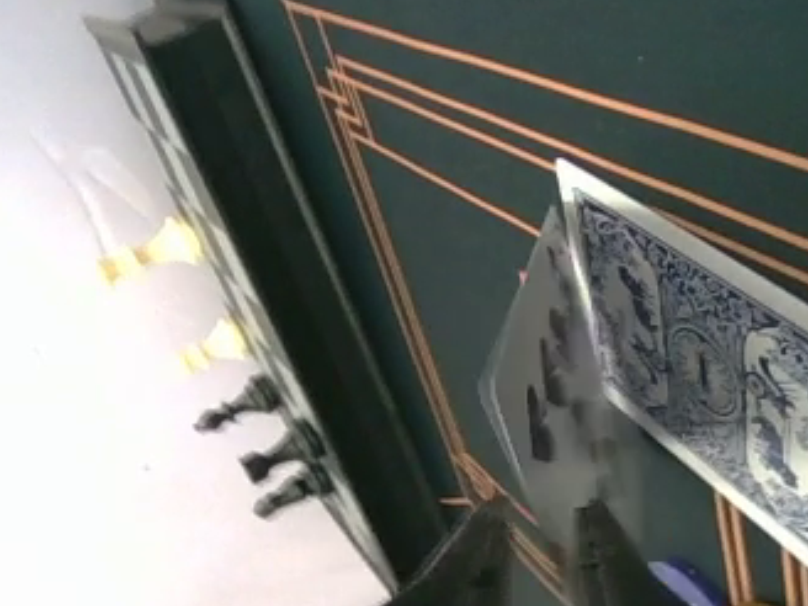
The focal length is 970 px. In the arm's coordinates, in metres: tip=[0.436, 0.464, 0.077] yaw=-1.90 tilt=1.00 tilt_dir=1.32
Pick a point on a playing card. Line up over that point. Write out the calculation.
Playing card: at (742, 383)
Going straight down, the gripper lands at: (789, 382)
Offset right in the image: about -0.009 m
Offset up in the image: about -0.011 m
Image right, in the arm's axes = (cos(yaw), sin(yaw)) = (cos(-1.90), sin(-1.90)) = (-0.323, -0.946)
Image up, in the arm's axes = (-sin(yaw), cos(yaw)) = (0.946, -0.323)
Move = offset right * image right + offset up * image up = -0.009 * (-0.323, -0.946) + (-0.011) * (0.946, -0.323) = (-0.007, 0.012) m
Goal = tip + move = (0.436, 0.464) + (-0.007, 0.012) = (0.429, 0.476) m
Distance to move = sqrt((-0.007)^2 + 0.012^2) = 0.014 m
Already lined up (within 0.02 m)? 0.014 < 0.02, so yes
